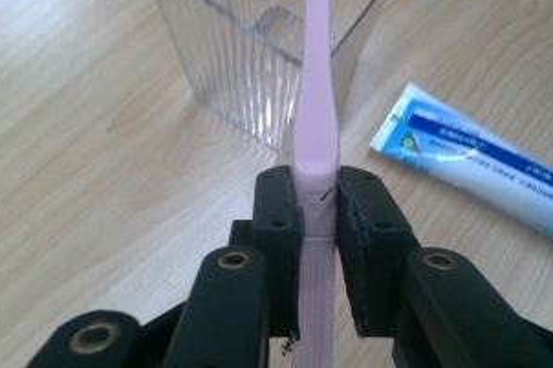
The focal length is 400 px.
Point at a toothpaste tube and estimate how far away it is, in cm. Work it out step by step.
Location: (427, 138)
Edges: (519, 218), (546, 164)
Size in the image = sqrt((546 - 519)**2 + (218 - 164)**2) = 60 px
True size ~ 3.6 cm
Depth = focal length * true size / size in the image = 400 * 3.6 / 60 = 24.0 cm
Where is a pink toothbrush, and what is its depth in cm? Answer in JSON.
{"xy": [314, 162], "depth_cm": 9.6}
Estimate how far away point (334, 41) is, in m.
0.291
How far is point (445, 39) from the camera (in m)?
0.299
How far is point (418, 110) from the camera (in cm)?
26.6
